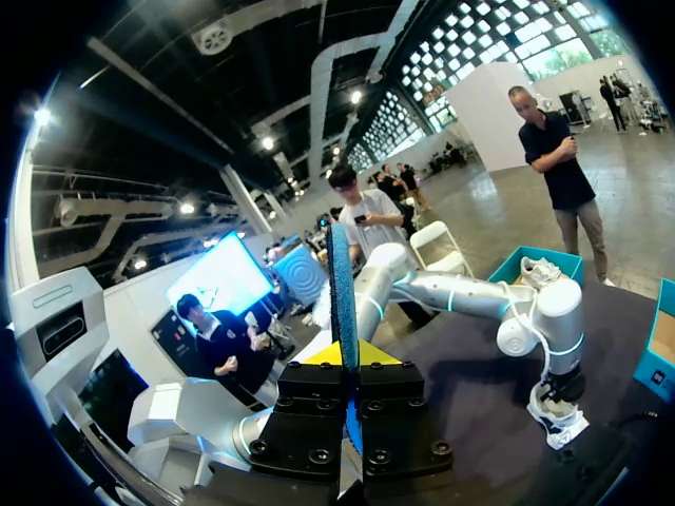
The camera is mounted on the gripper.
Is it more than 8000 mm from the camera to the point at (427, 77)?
no
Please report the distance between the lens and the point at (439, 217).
454.4 cm
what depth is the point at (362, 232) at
173.3 cm
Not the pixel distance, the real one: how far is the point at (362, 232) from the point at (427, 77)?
641.0 cm
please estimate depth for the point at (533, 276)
71.8 cm
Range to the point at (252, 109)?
371.8 cm
